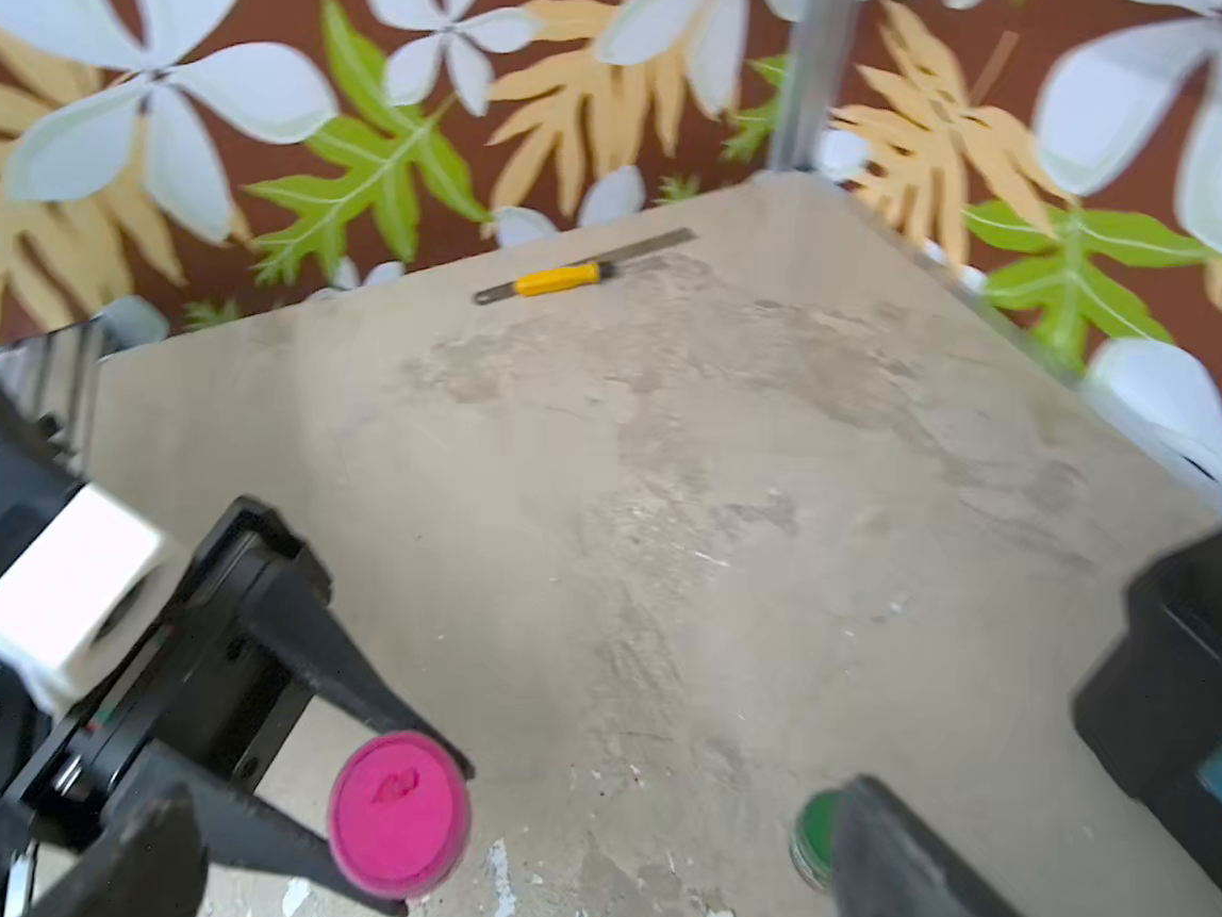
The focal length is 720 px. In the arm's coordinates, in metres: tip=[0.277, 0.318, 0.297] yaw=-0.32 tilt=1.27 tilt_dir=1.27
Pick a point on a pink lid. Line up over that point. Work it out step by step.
Pink lid: pixel (398, 797)
Going straight down, the gripper lands: below the image
Offset right in the image: about -0.033 m
Offset up in the image: about 0.031 m
Image right, in the arm's axes = (cos(yaw), sin(yaw)) = (cos(-0.32), sin(-0.32)) = (0.949, -0.315)
Image up, in the arm's axes = (-sin(yaw), cos(yaw)) = (0.315, 0.949)
Move = offset right * image right + offset up * image up = -0.033 * (0.949, -0.315) + 0.031 * (0.315, 0.949) = (-0.022, 0.040) m
Goal = tip + move = (0.277, 0.318) + (-0.022, 0.040) = (0.255, 0.358) m
Distance to move = sqrt((-0.022)^2 + 0.040^2) = 0.046 m
Lined up before the move (within 0.02 m)? 0.046 >= 0.02, so no
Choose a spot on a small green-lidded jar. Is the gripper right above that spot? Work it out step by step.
Small green-lidded jar: pixel (803, 841)
Going straight down, the gripper lands: below the image
Offset right in the image: about 0.118 m
Offset up in the image: about 0.079 m
Image right, in the arm's axes = (cos(yaw), sin(yaw)) = (cos(-0.32), sin(-0.32)) = (0.949, -0.315)
Image up, in the arm's axes = (-sin(yaw), cos(yaw)) = (0.315, 0.949)
Move = offset right * image right + offset up * image up = 0.118 * (0.949, -0.315) + 0.079 * (0.315, 0.949) = (0.137, 0.038) m
Goal = tip + move = (0.277, 0.318) + (0.137, 0.038) = (0.414, 0.356) m
Distance to move = sqrt(0.137^2 + 0.038^2) = 0.142 m
Lined up (within 0.02 m)? 0.142 >= 0.02, so no
